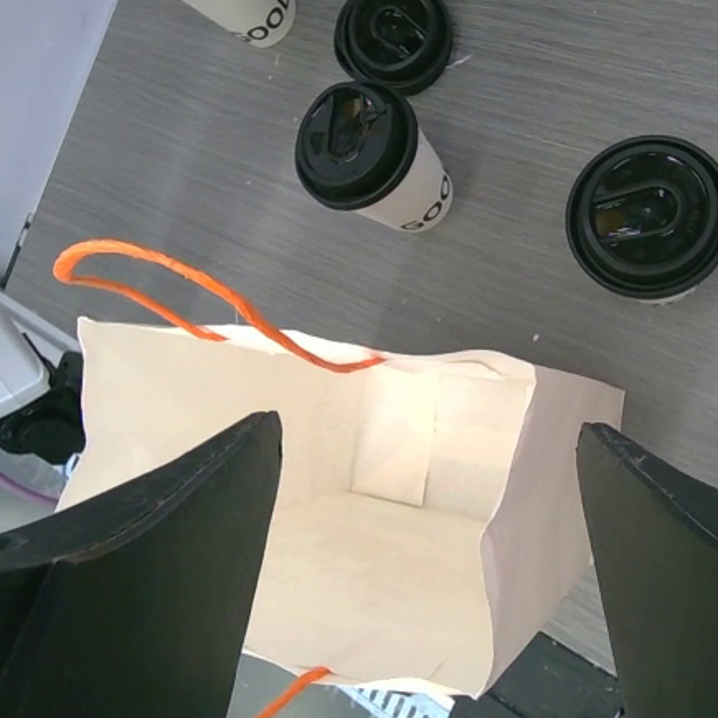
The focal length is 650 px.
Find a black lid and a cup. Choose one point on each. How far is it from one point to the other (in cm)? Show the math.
Black lid: pixel (651, 207), depth ≈ 34.1 cm
Cup: pixel (367, 162), depth ≈ 41.3 cm
Gap across the image ≈ 16.4 cm
Depth gap = 41.3 - 34.1 = 7.2 cm
Straight-line distance = sqrt(gap across the image^2 + depth gap^2) = sqrt(16.4^2 + 7.2^2) = 17.9 cm
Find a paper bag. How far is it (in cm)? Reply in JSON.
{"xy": [426, 542], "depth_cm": 42.1}
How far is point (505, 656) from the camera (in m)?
0.221
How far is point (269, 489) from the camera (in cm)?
14.1
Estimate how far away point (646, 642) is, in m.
0.100
